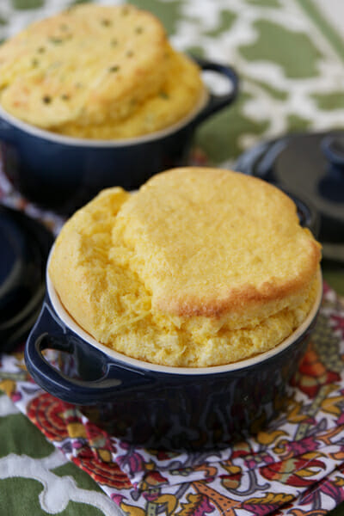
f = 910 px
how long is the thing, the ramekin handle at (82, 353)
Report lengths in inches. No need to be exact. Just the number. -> 2
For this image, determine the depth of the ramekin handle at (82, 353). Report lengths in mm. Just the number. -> 344
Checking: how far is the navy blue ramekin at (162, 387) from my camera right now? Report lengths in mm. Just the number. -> 334
